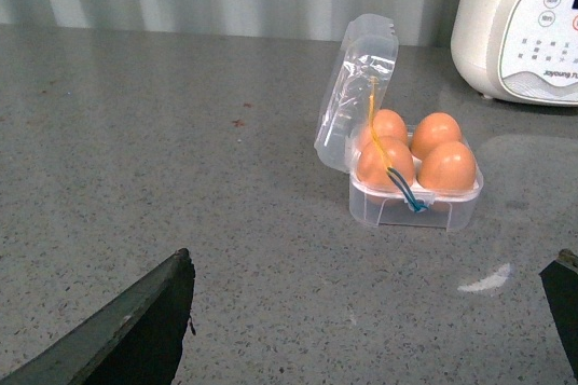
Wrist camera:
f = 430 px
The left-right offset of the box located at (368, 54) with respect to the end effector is 16 mm to the right.
